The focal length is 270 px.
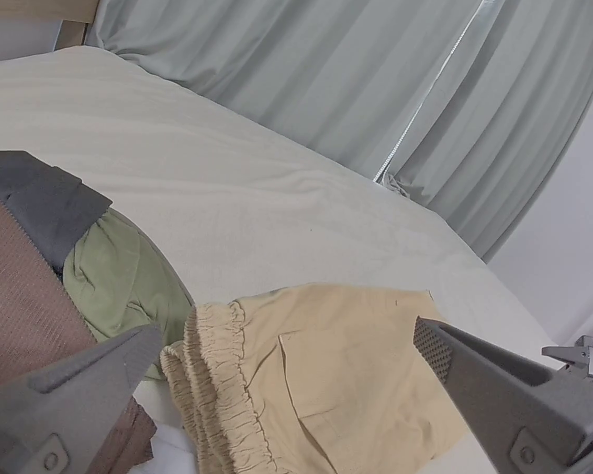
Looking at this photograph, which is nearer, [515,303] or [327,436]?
[327,436]

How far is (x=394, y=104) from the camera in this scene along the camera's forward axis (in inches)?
43.65

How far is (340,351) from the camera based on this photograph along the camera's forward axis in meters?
0.255

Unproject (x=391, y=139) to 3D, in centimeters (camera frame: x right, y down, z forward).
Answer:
(46.3, -46.0, 121.7)

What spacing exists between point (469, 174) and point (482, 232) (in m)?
0.557

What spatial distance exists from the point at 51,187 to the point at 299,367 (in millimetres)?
252

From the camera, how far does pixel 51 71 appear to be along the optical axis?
38.3 cm

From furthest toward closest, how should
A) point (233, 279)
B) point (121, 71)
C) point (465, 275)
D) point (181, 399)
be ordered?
point (465, 275)
point (121, 71)
point (233, 279)
point (181, 399)

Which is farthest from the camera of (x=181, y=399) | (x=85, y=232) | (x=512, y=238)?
(x=512, y=238)

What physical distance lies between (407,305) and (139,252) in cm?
38.5

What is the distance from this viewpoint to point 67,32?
1.821 feet

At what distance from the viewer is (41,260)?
5.41 inches

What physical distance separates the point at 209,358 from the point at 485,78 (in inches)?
62.54

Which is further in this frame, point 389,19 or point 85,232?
point 389,19

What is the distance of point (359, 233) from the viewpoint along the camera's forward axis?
2.019 feet

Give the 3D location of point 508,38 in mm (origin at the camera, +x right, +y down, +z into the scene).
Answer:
(1101, -941, 924)

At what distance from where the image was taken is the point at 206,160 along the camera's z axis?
48.3cm

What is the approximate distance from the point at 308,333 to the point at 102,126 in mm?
437

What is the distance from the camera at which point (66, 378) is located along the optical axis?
48 mm

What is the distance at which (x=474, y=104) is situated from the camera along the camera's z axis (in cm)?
113.4

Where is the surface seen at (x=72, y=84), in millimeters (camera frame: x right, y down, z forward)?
(-469, -300, 399)

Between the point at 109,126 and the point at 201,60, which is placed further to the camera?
the point at 201,60

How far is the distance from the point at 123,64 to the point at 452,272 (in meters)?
1.268
